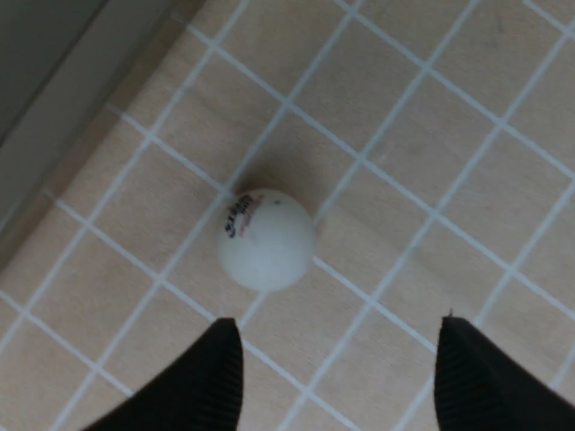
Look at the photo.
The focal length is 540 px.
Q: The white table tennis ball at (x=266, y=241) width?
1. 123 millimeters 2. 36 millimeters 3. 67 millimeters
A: 2. 36 millimeters
